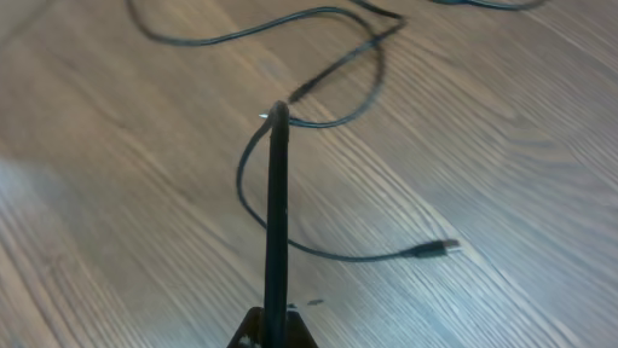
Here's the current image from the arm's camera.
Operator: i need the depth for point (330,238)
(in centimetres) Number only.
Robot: 37.5
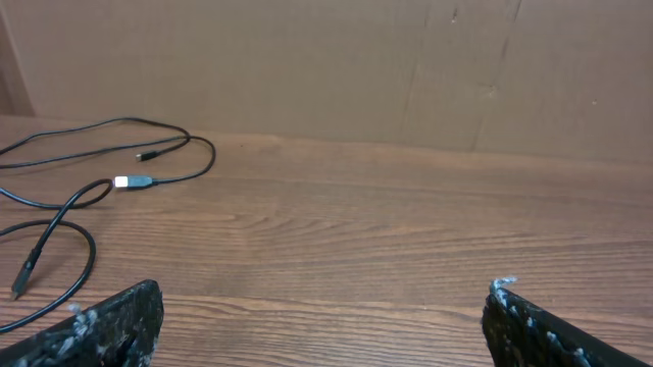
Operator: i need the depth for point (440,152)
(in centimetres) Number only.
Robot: 61.3
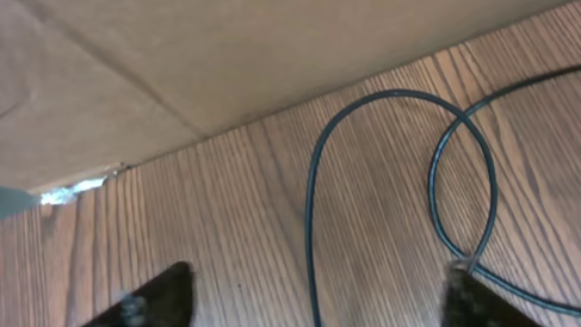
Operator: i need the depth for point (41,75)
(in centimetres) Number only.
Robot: 21.0
